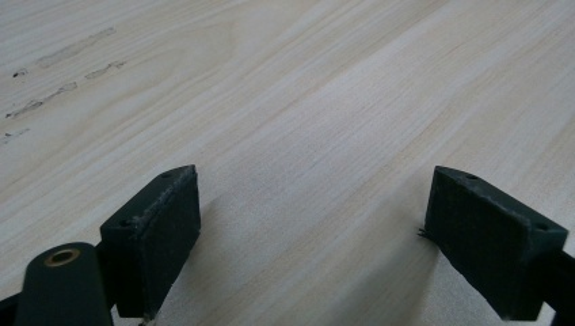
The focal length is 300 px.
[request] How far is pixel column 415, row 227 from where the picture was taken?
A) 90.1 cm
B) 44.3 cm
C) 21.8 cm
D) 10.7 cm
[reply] D)
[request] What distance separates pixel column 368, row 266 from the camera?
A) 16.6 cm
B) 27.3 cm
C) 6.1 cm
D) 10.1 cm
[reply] D)
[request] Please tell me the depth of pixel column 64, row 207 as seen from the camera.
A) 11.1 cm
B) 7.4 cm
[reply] A)
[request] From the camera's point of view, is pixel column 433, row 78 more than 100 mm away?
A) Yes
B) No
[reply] A)
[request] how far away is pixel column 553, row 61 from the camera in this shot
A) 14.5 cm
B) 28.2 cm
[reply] A)
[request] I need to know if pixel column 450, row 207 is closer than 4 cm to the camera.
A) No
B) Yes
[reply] A)
